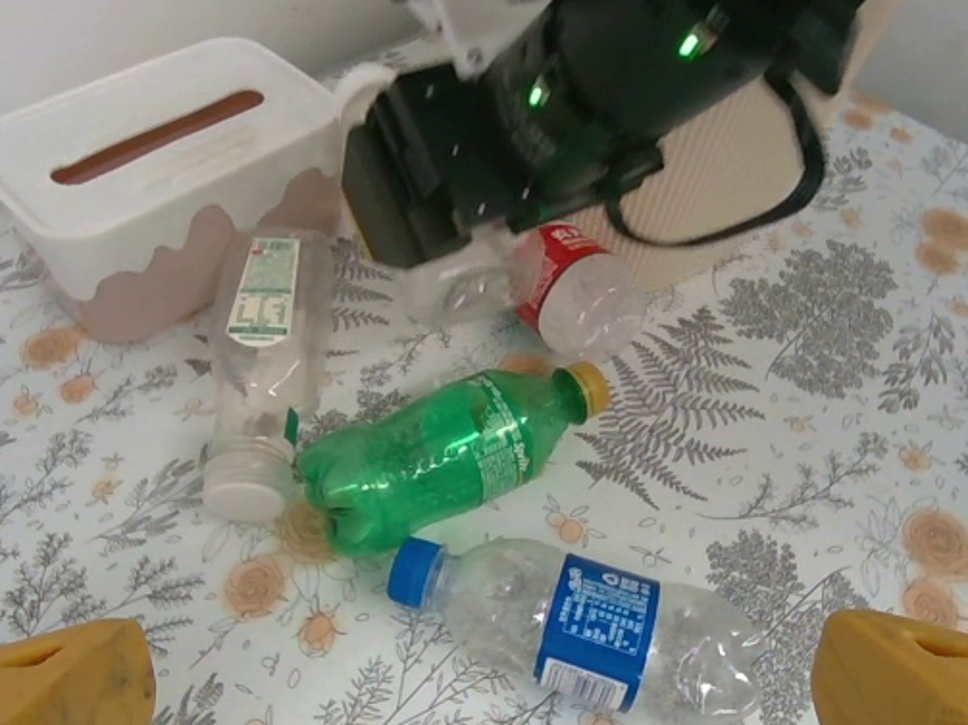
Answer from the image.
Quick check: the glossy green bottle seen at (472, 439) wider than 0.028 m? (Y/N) Y.
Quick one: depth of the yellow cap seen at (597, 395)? The yellow cap seen at (597, 395) has a depth from the camera of 39.4 cm.
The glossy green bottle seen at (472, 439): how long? Judging from the image, the glossy green bottle seen at (472, 439) is about 15.7 cm long.
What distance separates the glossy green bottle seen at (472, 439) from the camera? In this image, the depth of the glossy green bottle seen at (472, 439) is roughly 35.2 cm.
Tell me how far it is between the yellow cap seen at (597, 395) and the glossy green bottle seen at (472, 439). Between the yellow cap seen at (597, 395) and the glossy green bottle seen at (472, 439), the distance is 8.0 cm.
